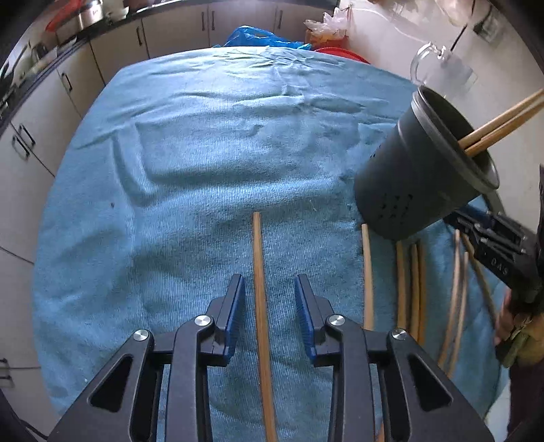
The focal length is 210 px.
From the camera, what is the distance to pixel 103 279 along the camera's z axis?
11.4 centimetres

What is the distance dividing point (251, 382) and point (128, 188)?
0.173 metres

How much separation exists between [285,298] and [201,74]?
0.293m

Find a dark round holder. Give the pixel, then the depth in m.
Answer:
(418, 183), 0.100 m

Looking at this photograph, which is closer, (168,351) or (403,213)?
(168,351)

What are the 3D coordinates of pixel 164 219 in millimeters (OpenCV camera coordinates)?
(-77, -5, 138)

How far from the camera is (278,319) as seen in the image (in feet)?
0.405

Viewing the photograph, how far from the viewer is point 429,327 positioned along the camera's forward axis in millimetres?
128

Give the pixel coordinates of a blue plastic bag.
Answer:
[258, 35]

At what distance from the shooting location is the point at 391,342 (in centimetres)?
6.1

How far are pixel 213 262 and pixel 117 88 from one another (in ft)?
1.056

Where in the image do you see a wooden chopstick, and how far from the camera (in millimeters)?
(258, 272), 132 millimeters

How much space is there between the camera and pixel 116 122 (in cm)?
17.4

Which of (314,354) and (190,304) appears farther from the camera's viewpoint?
(190,304)

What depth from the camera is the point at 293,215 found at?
0.152 m

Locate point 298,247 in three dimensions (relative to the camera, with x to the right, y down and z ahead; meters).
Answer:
(0.019, 0.014, 0.143)

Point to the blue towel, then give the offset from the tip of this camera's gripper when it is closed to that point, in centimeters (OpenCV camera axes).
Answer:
(204,153), offset (-5.7, -9.8, 3.5)

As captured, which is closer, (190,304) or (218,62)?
(190,304)

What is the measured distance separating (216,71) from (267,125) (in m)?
0.146

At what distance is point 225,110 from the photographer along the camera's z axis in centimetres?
19.1

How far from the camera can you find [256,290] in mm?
128
